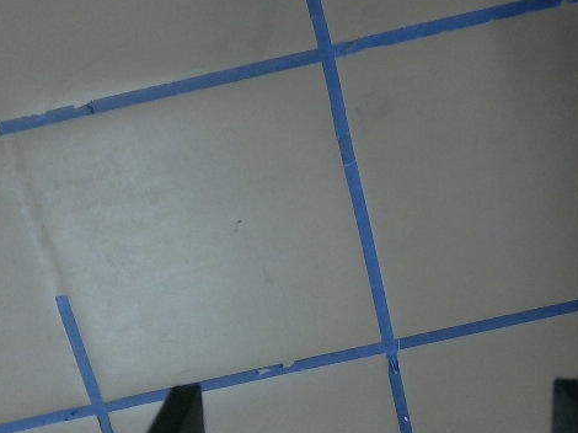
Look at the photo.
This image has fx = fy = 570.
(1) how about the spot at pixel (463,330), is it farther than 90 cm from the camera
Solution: No.
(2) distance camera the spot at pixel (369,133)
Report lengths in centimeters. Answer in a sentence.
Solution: The spot at pixel (369,133) appears at a camera distance of 42.8 cm.
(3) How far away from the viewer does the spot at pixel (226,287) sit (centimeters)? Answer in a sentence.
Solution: In this image, the depth of the spot at pixel (226,287) is roughly 46.5 cm.
